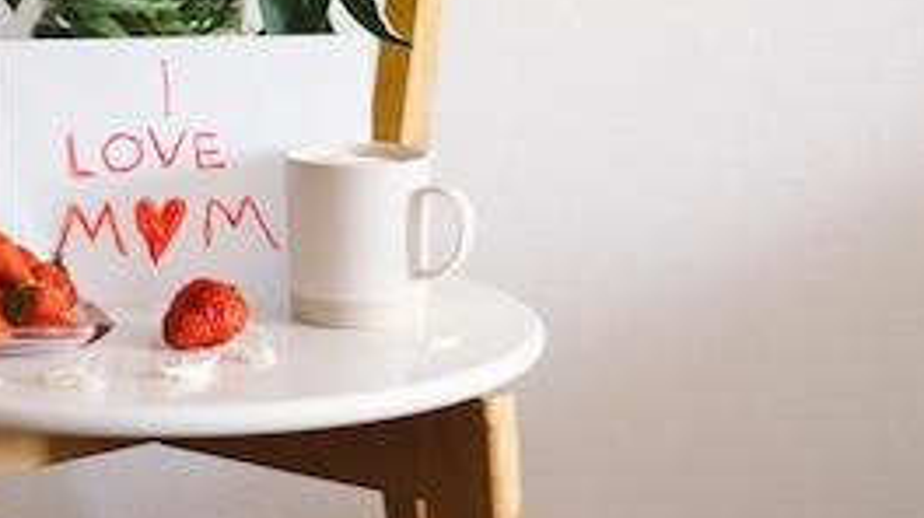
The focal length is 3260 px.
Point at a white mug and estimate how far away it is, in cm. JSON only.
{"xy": [365, 232], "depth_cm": 168.0}
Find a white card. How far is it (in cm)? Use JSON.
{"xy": [169, 152], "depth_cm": 172.2}
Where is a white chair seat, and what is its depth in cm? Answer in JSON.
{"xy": [190, 383], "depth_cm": 157.4}
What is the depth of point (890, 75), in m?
2.098
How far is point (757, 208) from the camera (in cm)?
208.8
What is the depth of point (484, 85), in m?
2.062
